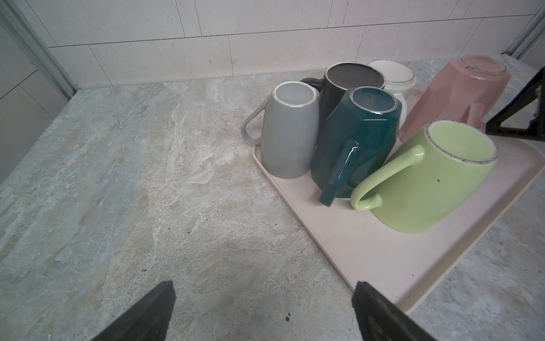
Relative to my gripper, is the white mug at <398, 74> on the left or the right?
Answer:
right
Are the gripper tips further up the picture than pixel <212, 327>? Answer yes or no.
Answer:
yes
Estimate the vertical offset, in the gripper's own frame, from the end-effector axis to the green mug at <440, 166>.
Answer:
2.3cm up
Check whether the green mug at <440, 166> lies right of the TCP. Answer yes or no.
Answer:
yes
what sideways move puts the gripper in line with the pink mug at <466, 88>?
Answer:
23.9cm to the right
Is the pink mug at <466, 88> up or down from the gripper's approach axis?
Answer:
up
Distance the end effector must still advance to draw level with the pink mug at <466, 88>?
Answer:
about 17.9cm
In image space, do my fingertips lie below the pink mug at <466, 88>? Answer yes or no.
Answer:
yes
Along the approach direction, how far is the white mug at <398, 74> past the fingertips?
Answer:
about 26.4cm
